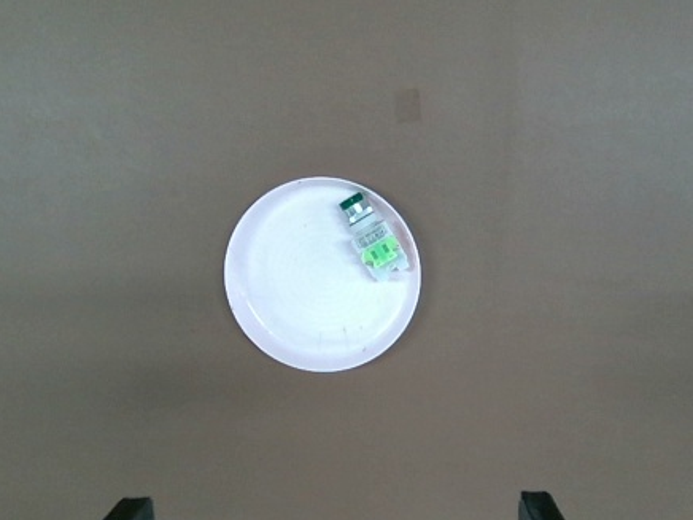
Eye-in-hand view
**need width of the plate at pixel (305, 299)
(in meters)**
around 0.186 m

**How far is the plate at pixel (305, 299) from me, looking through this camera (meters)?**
around 0.598 m

